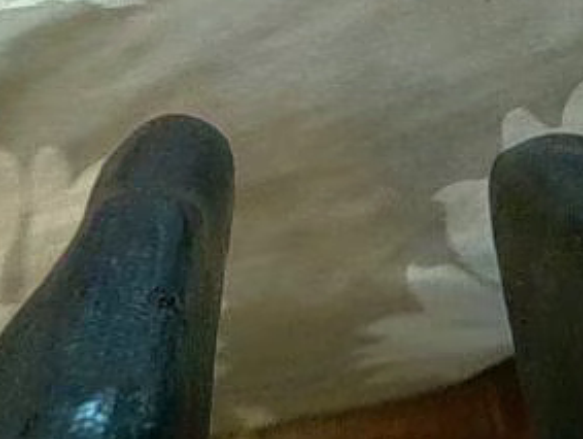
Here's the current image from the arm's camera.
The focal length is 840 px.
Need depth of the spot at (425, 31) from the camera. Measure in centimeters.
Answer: 17 centimetres
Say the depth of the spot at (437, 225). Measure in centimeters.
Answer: 18 centimetres
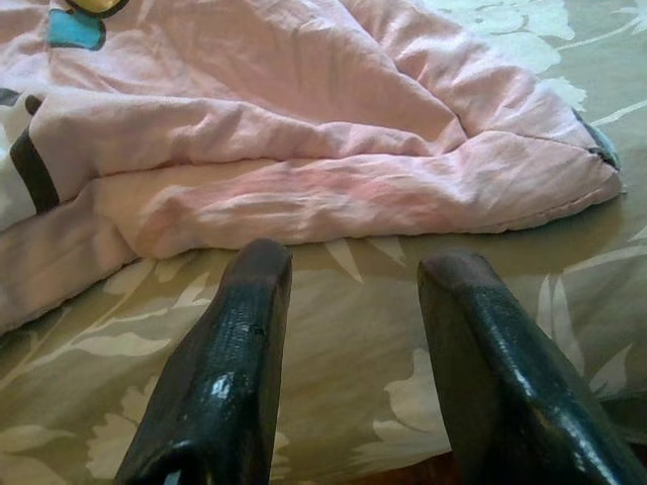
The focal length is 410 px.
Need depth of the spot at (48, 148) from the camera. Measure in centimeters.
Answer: 18 centimetres
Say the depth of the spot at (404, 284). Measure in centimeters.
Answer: 19 centimetres
